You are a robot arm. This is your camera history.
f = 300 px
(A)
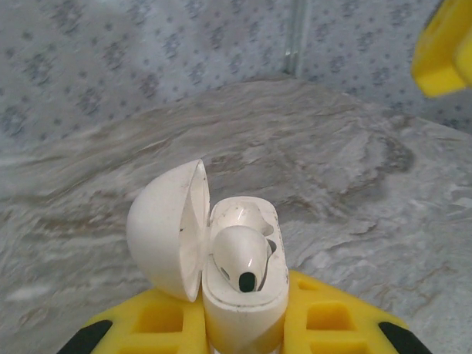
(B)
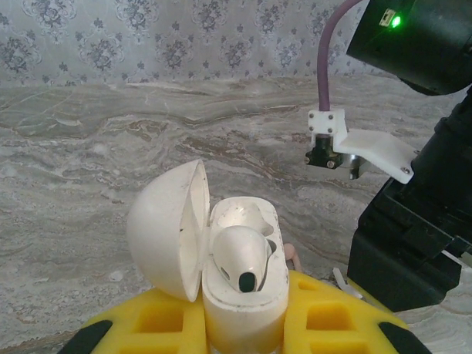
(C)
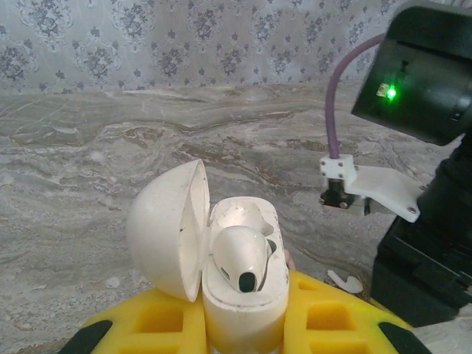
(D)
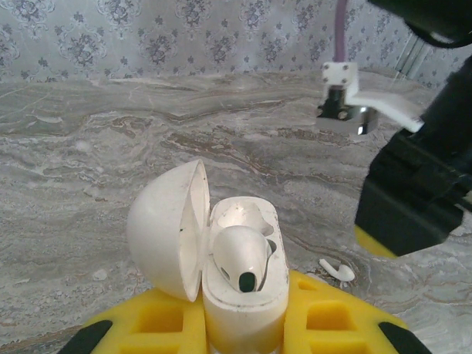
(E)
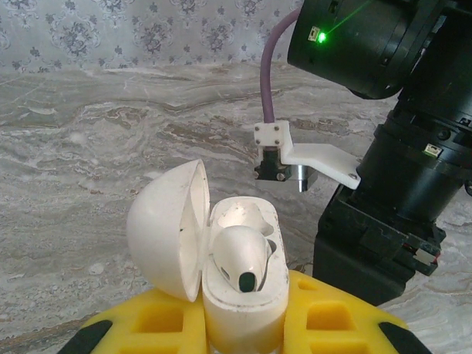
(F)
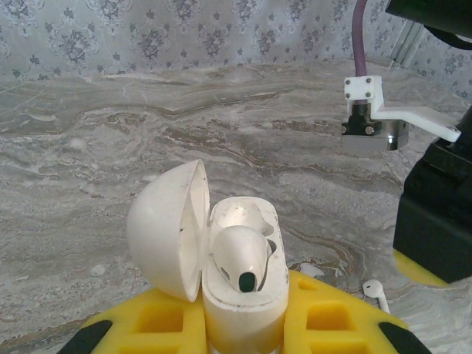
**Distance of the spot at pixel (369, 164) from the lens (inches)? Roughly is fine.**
16

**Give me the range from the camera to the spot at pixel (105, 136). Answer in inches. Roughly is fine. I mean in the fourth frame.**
15

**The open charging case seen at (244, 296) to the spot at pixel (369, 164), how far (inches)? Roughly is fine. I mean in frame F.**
15

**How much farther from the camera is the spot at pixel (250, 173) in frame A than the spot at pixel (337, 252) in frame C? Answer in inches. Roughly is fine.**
4

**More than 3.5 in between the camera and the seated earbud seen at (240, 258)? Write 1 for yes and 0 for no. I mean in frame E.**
0

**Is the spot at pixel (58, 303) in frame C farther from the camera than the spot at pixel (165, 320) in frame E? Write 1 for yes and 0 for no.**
1

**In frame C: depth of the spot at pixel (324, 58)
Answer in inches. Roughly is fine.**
26

